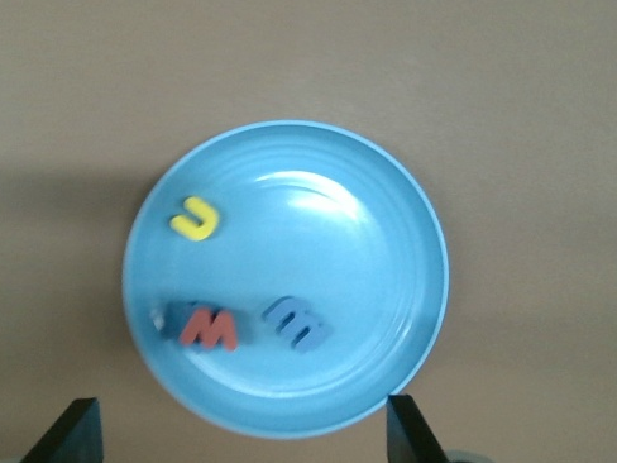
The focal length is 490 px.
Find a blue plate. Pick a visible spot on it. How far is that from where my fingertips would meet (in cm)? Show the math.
Where the fingertips would meet: at (245, 402), depth: about 16.4 cm
Blue plate: at (326, 225), depth: about 30.9 cm
Forward = object depth - fingertip depth = 30.9 - 16.4 = 14.5 cm
Right of the fingertips: about 4.2 cm
Down from the fingertips: about -5.9 cm
Distance = sqrt(forward^2 + right^2 + down^2) = sqrt(14.5^2 + 4.2^2 + (-5.9)^2) = 16.2 cm
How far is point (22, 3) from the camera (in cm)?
28.9
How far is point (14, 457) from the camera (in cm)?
32.3
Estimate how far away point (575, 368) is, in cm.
33.0
